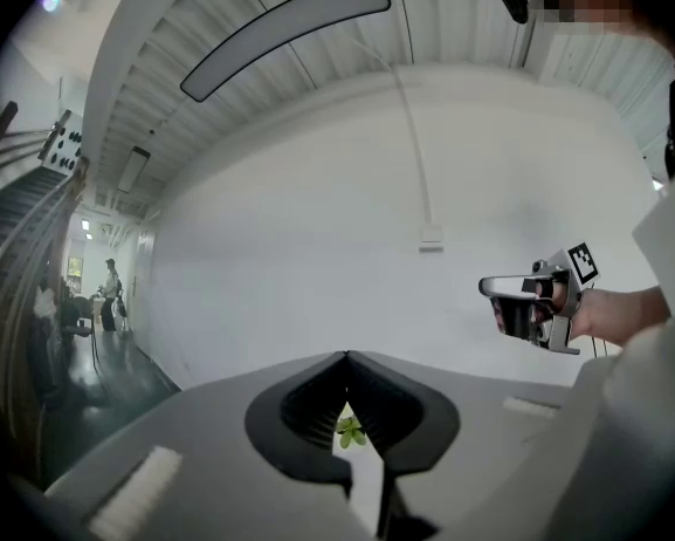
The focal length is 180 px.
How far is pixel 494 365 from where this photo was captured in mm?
457

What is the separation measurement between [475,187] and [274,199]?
99.3 centimetres

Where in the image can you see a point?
(348, 357)

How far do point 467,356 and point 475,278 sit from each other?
287 mm

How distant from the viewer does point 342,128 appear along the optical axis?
82.9 cm

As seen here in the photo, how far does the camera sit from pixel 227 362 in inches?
37.50

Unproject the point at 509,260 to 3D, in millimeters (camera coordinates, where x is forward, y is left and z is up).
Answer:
(481, -628, 34)

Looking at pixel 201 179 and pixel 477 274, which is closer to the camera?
pixel 477 274

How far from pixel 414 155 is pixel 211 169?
174.8 cm

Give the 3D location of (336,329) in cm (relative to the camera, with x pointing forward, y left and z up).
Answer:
(70.8, 0.6, -24.4)

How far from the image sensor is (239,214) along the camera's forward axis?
104.5cm

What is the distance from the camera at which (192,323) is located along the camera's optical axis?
1.15 metres

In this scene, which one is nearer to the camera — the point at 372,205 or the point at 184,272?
the point at 372,205

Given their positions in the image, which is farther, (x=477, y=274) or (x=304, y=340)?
(x=304, y=340)

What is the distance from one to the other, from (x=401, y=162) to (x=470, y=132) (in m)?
0.39

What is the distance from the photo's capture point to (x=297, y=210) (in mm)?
859

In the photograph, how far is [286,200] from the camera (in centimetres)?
89.9

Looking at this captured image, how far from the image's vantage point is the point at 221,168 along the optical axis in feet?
4.13
